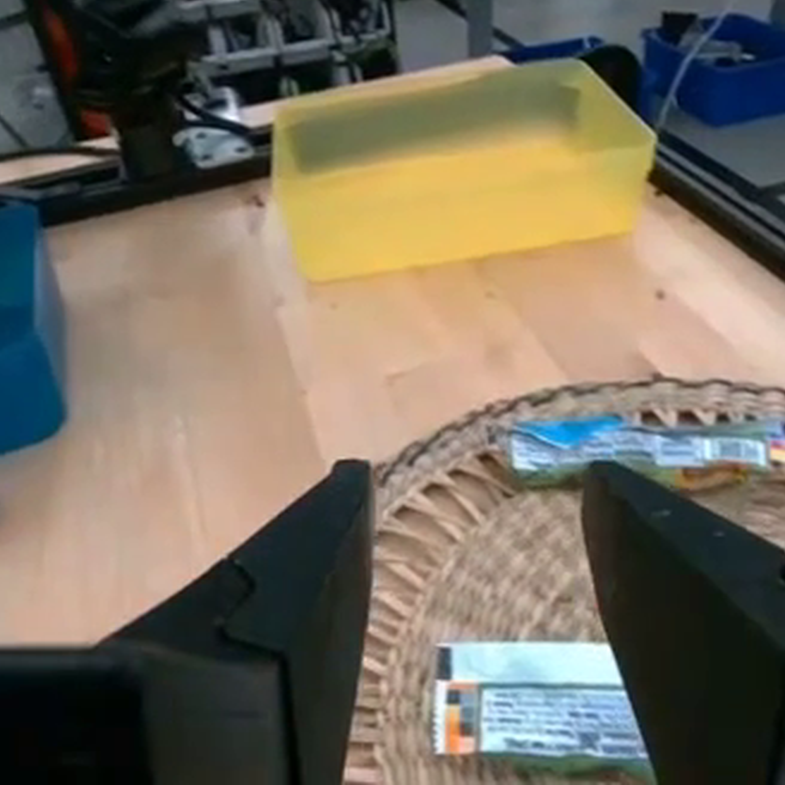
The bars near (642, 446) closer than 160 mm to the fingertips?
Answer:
no
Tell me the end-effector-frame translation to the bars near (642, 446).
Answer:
91 mm to the right / 97 mm down / 202 mm forward
